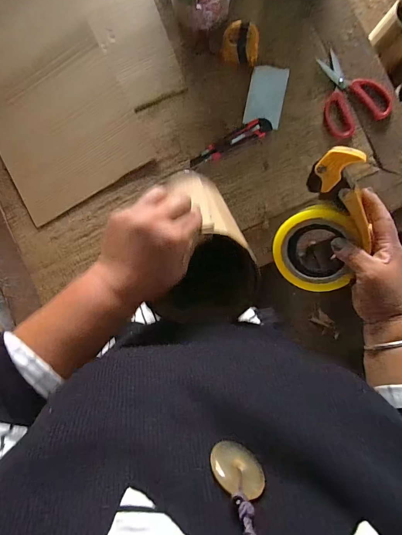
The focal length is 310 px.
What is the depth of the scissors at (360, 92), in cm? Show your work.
Opposite edges: (331, 48), (332, 136)
Real size across the view ~ 18.4 cm
Size in the image = sqrt((332 - 331)**2 + (136 - 48)**2) = 88 px
Distance = focal length * real size / size in the image = 310 * 18.4 / 88 = 64.8 cm
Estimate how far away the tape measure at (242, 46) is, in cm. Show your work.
Opposite edges: (240, 19), (240, 64)
Real size across the view ~ 9.5 cm
Size in the image = 64 - 19 = 45 px
Distance = focal length * real size / size in the image = 310 * 9.5 / 45 = 65.4 cm
